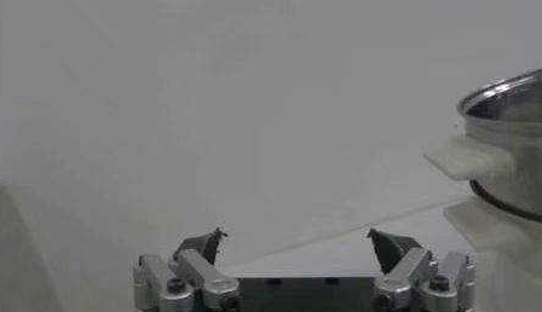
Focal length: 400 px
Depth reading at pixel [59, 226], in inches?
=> 26.3 inches
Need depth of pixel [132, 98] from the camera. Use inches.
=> 24.5 inches
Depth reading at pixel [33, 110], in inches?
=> 24.3 inches
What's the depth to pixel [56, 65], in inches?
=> 23.7 inches
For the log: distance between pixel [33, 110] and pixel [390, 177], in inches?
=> 23.1 inches
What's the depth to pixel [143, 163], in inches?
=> 25.5 inches
